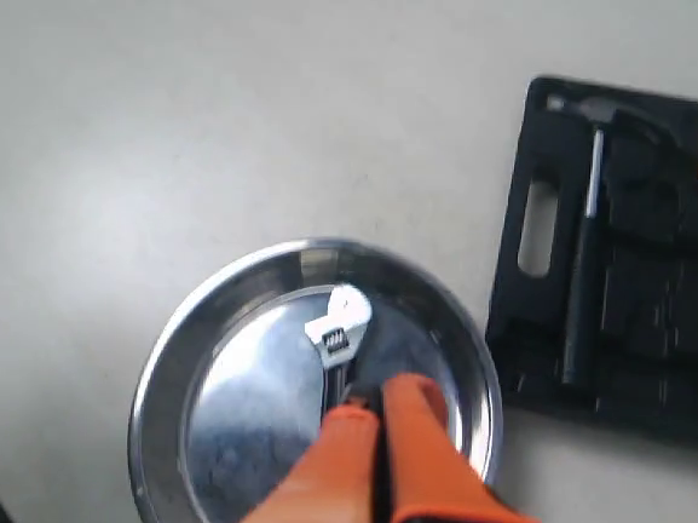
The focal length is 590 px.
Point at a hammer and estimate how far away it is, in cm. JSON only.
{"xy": [586, 241], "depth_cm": 45.0}
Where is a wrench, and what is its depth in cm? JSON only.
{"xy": [338, 337], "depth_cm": 42.4}
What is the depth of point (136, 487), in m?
0.365
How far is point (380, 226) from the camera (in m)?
0.486
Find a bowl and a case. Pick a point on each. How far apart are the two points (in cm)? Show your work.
Bowl: pixel (151, 375), depth ≈ 39.5 cm
Case: pixel (515, 327), depth ≈ 42.1 cm
Gap in the image plane ≈ 24.8 cm
Depth gap = 42.1 - 39.5 = 2.6 cm
Distance = √(gap in the image plane² + depth gap²) = √(24.8² + 2.6²) = 24.9 cm
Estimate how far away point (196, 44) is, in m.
0.592
